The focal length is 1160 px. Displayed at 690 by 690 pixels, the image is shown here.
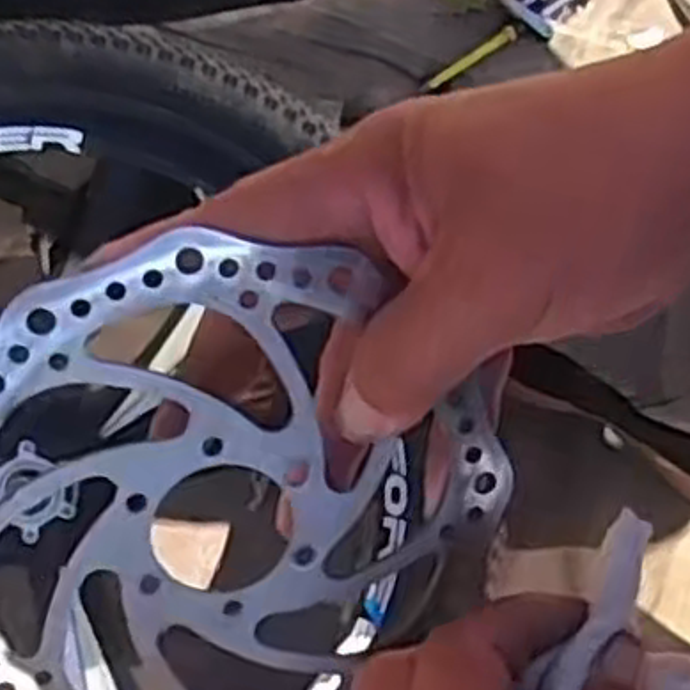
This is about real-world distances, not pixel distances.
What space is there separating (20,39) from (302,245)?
0.463 m

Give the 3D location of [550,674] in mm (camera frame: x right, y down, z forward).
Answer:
(53, 85, 293)

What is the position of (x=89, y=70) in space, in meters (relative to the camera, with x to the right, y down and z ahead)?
(-0.149, -0.158, 0.687)

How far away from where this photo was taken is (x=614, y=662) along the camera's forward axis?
0.297 meters

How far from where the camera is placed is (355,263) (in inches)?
11.21

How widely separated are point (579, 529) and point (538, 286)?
0.531 m

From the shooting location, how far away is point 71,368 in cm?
27.6

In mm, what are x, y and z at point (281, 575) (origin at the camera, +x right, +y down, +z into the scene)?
(-17, 62, 309)

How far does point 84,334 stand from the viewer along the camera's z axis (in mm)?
274

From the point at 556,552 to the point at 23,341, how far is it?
55.2cm

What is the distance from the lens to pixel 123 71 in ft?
2.258

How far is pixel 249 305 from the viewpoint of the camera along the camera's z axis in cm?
28.3

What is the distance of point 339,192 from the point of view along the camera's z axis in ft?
0.904

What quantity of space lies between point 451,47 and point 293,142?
0.269m

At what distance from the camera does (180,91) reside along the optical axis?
0.691 m

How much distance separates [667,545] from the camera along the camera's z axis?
0.751 meters
